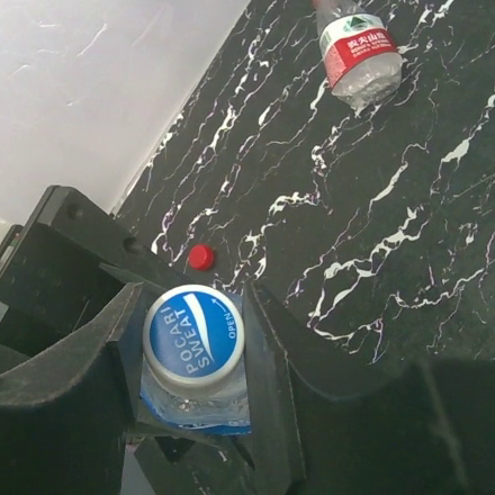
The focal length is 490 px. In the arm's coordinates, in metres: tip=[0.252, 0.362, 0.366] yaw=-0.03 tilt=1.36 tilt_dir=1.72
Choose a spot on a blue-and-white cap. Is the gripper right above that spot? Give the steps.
Blue-and-white cap: pixel (192, 338)
Spot straight below the gripper: (475, 383)
Error right in the image ≈ 0.005 m (measured parallel to the ground, though from here the point appears left of the landing spot)
Error up in the image ≈ -0.016 m (measured parallel to the ground, though from here the point appears above the landing spot)
Image right, in the arm's axes = (cos(yaw), sin(yaw)) = (cos(-0.03), sin(-0.03)) = (1.000, -0.030)
Image up, in the arm's axes = (-sin(yaw), cos(yaw)) = (0.030, 1.000)
Move = error right × image right + error up × image up = 0.005 × (1.000, -0.030) + (-0.016) × (0.030, 1.000) = (0.005, -0.016) m
Goal = tip + move = (0.252, 0.362) + (0.005, -0.016) = (0.257, 0.346) m
Length of the move = √(0.005² + (-0.016)²) = 0.017 m
Lined up (within 0.02 m)? 0.017 < 0.02, so yes
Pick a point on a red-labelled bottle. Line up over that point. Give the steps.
Red-labelled bottle: pixel (358, 50)
Spot straight below the gripper: (475, 383)
Error right in the image ≈ -0.024 m
Error up in the image ≈ 0.321 m
Image right, in the arm's axes = (cos(yaw), sin(yaw)) = (cos(-0.03), sin(-0.03)) = (1.000, -0.030)
Image up, in the arm's axes = (-sin(yaw), cos(yaw)) = (0.030, 1.000)
Move = error right × image right + error up × image up = -0.024 × (1.000, -0.030) + 0.321 × (0.030, 1.000) = (-0.014, 0.322) m
Goal = tip + move = (0.252, 0.362) + (-0.014, 0.322) = (0.238, 0.684) m
Length of the move = √((-0.014)² + 0.322²) = 0.322 m
Already lined up (within 0.02 m)? 0.322 ≥ 0.02, so no
